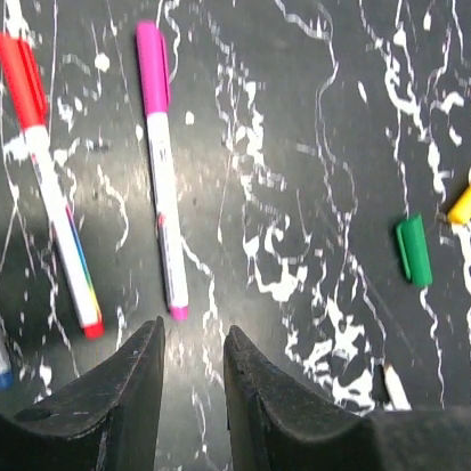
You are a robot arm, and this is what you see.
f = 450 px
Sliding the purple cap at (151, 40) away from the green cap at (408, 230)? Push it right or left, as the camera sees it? Left
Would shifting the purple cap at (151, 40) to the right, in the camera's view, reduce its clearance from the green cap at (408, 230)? Yes
